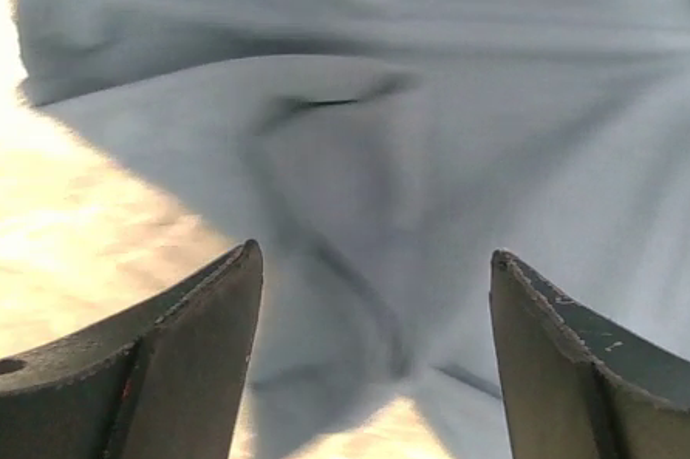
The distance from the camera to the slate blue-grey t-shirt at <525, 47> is 245 millimetres.
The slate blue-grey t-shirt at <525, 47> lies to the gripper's right.
